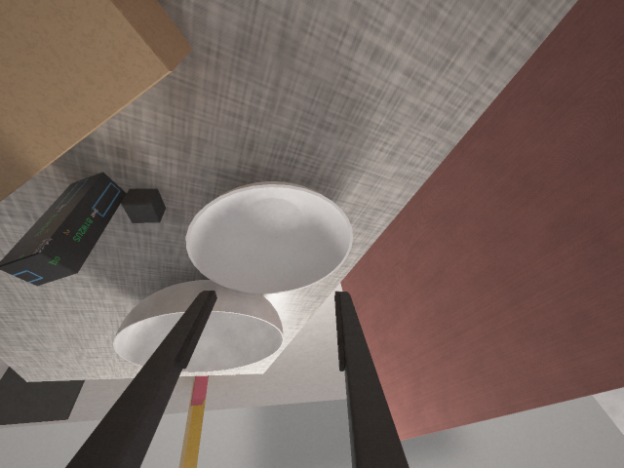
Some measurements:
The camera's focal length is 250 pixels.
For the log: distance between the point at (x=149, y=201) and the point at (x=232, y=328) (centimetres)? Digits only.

30.0

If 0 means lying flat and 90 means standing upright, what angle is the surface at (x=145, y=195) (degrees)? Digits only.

90

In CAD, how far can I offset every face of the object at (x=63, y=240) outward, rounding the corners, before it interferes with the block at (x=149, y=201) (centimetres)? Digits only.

0.5

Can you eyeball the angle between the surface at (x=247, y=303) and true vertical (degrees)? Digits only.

7

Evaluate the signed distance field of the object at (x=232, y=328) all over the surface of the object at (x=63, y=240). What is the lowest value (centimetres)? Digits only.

10.6

